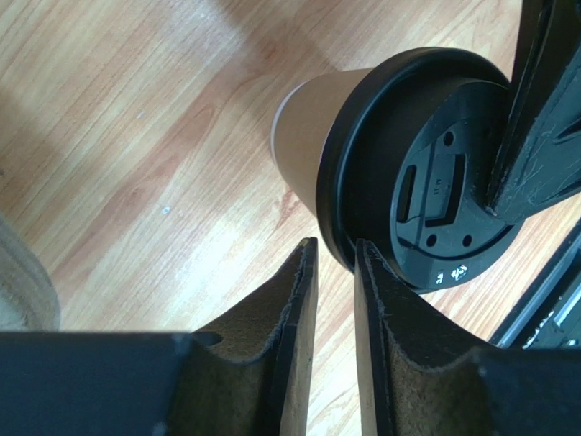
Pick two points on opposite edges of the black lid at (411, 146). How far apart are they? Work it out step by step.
Actual size ≈ 7.8 cm
Endpoints: (405, 51), (422, 290)
Apparent size = √((422 - 405)² + (290 - 51)²) = 240 px
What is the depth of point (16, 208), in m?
0.19
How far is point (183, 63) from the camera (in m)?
0.20
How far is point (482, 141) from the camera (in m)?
0.15
